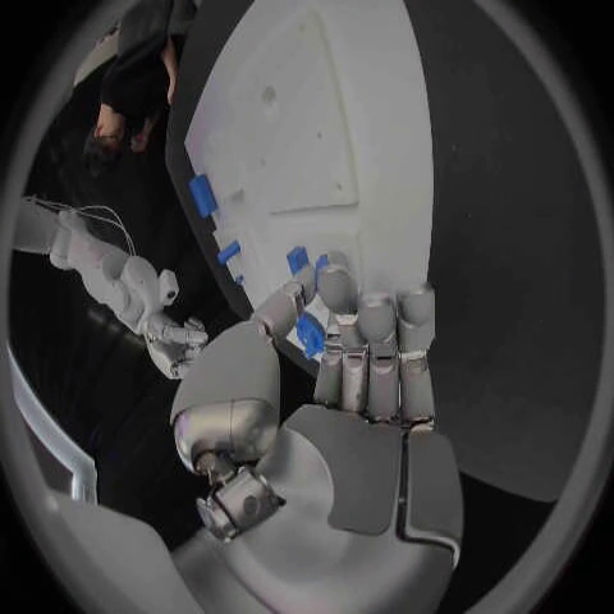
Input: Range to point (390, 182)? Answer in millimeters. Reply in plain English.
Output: The camera sees point (390, 182) at a depth of 98 mm.
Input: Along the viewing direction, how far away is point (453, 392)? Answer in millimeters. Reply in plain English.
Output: From the viewpoint of this photo, point (453, 392) is 149 mm away.
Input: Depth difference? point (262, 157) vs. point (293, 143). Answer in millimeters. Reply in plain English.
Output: With point (293, 143) set to zero depth, point (262, 157) sits at 28 mm.
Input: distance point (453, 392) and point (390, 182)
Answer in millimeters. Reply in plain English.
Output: The straight-line distance between point (453, 392) and point (390, 182) is 189 mm.
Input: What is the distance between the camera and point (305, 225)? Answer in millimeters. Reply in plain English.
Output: The camera is separated from point (305, 225) by 157 mm.
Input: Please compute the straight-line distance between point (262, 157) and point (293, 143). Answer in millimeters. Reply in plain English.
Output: distance from point (262, 157) to point (293, 143) is roughly 45 mm
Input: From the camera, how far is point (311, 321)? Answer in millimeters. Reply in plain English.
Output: The camera depth at point (311, 321) is 232 mm.
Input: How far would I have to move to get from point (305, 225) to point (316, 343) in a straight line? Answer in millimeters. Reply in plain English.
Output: Point (316, 343) lies at a distance from point (305, 225) of about 135 mm.
